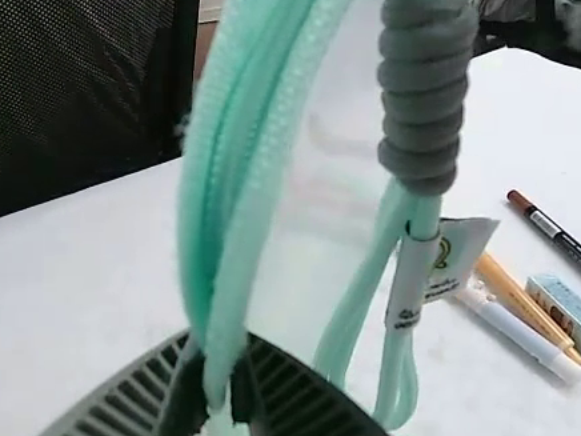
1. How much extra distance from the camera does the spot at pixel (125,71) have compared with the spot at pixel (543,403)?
~38 cm
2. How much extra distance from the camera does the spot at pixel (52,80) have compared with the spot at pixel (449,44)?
~56 cm
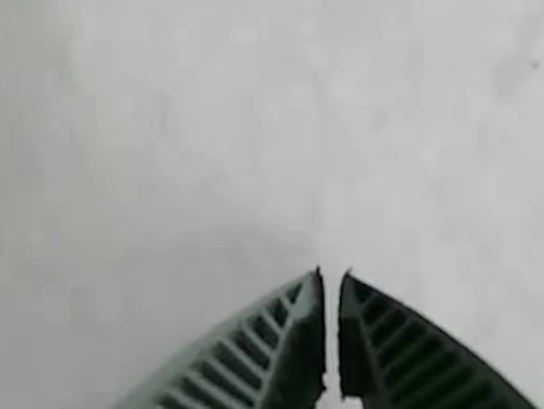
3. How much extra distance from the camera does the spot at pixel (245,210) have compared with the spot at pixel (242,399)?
~8 cm
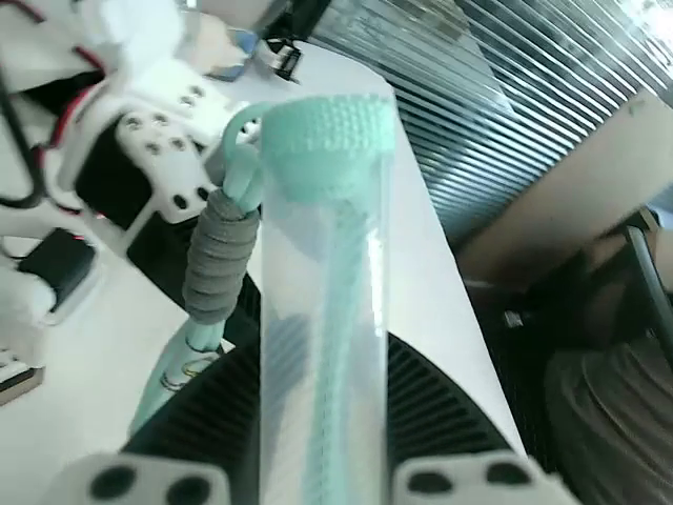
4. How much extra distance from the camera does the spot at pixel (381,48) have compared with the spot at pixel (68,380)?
~58 cm
